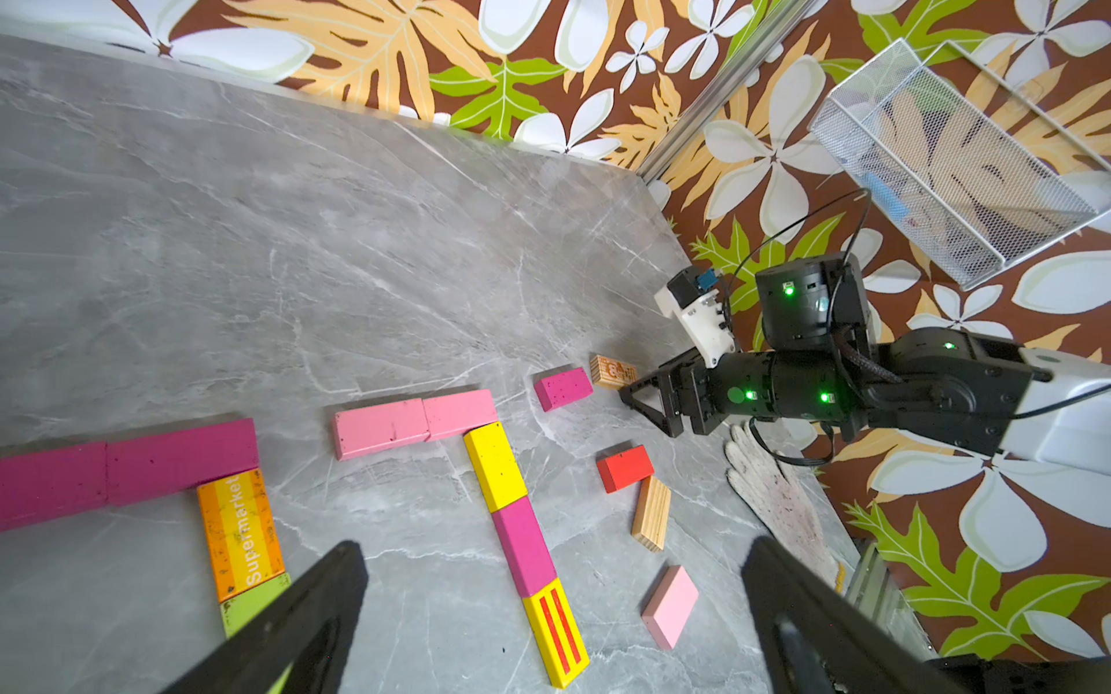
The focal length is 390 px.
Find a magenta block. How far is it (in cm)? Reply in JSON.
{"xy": [156, 466], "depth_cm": 20.4}
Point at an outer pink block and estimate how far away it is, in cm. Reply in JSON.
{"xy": [669, 608], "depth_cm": 34.2}
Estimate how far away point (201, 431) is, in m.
0.220
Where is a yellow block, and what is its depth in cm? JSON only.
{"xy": [488, 444], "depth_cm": 31.5}
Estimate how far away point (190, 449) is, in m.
0.214
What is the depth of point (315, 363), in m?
0.284
